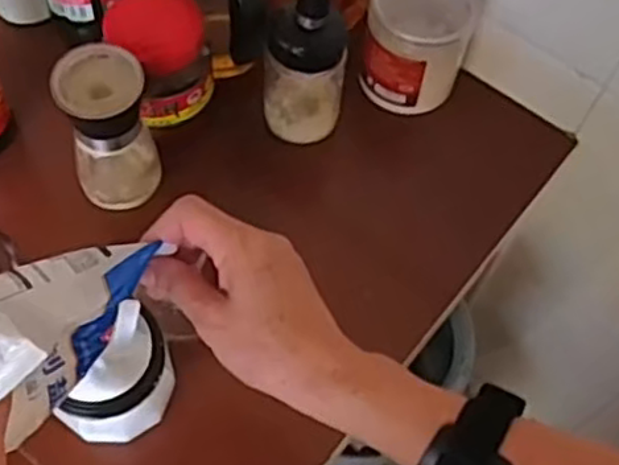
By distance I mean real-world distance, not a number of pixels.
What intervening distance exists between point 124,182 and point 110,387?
17.9 centimetres

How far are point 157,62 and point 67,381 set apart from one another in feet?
0.90

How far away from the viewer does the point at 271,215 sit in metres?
0.85

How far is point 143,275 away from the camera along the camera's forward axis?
427 mm

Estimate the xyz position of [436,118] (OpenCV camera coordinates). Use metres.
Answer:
(0.115, -0.104, 0.760)

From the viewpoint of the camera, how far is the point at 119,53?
560mm

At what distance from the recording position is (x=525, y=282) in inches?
36.93

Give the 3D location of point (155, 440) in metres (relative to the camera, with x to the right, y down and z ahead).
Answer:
(-0.116, 0.155, 0.593)

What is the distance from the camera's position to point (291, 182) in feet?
2.71

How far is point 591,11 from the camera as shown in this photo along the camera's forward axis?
2.052ft

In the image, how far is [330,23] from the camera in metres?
0.60

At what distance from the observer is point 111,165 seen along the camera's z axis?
2.047 ft

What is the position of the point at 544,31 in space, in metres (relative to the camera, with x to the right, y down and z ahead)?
(0.185, -0.159, 0.662)

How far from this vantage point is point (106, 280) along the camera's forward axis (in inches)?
15.78
